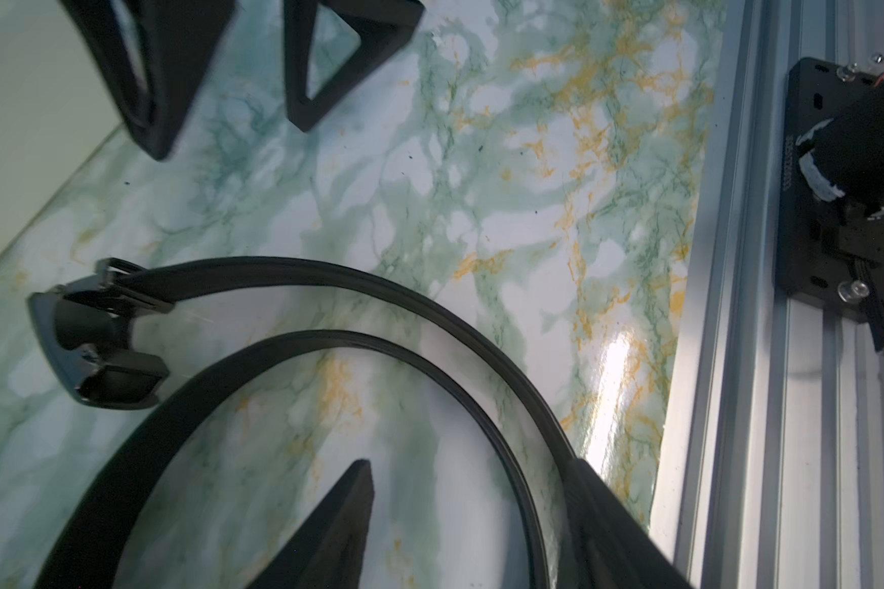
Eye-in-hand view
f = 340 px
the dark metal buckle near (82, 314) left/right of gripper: left
